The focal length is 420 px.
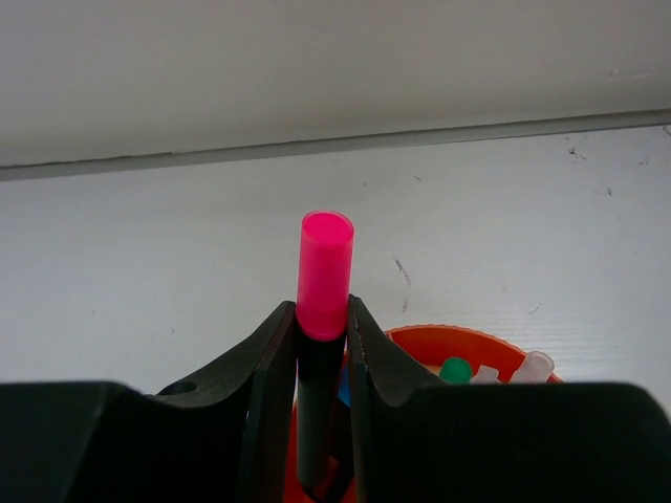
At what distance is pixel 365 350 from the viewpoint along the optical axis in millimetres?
95

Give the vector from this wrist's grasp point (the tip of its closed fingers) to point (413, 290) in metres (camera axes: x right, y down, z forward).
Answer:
(0.062, 0.008, 0.161)

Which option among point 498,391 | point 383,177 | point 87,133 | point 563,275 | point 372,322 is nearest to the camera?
point 498,391

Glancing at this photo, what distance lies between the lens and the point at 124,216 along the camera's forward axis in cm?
37.7

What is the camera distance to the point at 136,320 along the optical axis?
1.079 ft

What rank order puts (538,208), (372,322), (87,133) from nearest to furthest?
(372,322), (538,208), (87,133)

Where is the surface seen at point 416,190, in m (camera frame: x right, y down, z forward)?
(0.067, -0.054, 0.348)

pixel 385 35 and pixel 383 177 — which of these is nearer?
pixel 385 35

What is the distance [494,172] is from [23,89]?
0.404 meters

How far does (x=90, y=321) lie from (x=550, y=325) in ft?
1.155

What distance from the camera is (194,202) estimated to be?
37.3 cm

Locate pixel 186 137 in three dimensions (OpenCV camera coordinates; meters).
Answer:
(-0.146, -0.113, 0.398)

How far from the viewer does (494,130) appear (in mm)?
372

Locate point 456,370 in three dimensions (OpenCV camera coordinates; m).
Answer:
(0.038, 0.037, 0.131)

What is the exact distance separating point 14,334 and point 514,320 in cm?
39.4

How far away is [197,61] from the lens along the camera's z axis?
0.322m

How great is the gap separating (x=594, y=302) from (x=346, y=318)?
0.238m

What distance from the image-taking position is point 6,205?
402 millimetres

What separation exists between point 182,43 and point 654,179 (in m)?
0.381

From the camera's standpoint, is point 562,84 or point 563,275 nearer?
point 563,275

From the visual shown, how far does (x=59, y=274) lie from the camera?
0.358 meters

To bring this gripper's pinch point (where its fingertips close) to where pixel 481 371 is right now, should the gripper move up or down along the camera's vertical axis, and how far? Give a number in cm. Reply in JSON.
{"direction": "down", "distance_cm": 1.9}

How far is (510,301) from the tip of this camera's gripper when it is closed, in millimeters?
197

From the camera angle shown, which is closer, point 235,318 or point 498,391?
point 498,391

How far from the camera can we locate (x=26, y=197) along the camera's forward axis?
404 mm

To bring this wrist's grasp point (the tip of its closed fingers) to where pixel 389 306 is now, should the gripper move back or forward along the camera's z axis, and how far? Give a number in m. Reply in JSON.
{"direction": "forward", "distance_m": 0.158}

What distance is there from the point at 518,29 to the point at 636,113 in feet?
0.512
